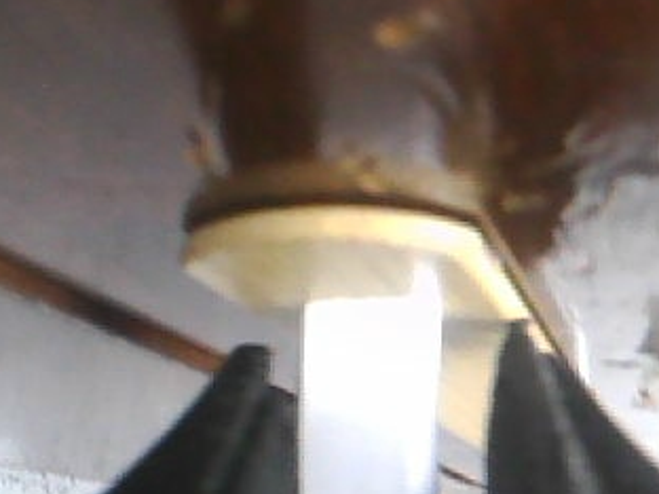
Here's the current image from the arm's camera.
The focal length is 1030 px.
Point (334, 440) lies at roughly 0.108 meters from the camera.
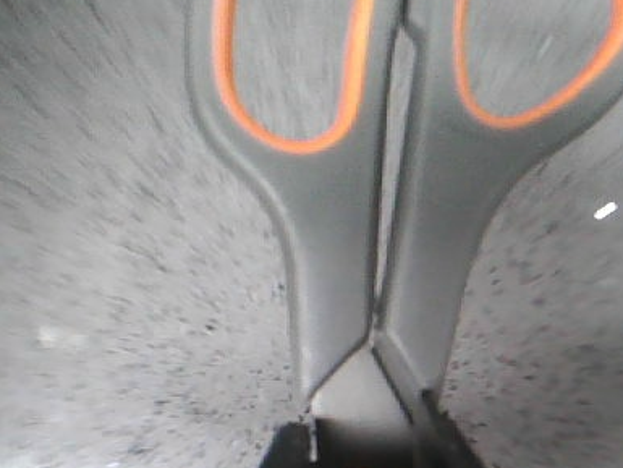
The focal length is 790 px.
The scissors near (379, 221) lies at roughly 0.113 meters from the camera.
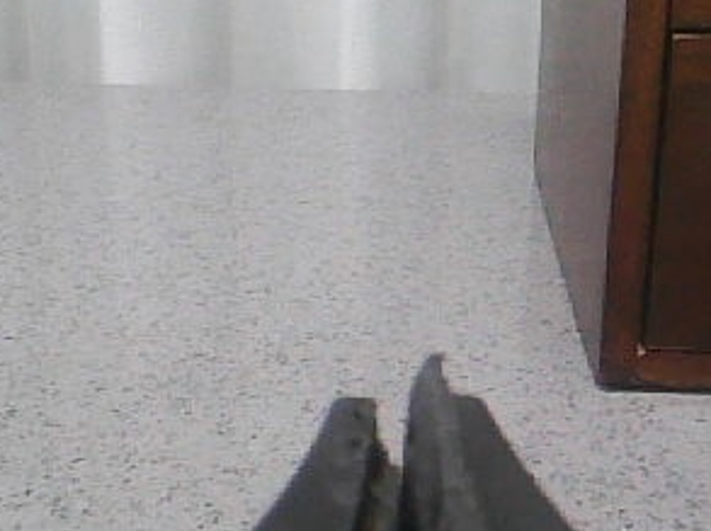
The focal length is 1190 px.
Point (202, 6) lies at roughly 0.786 meters from the camera.
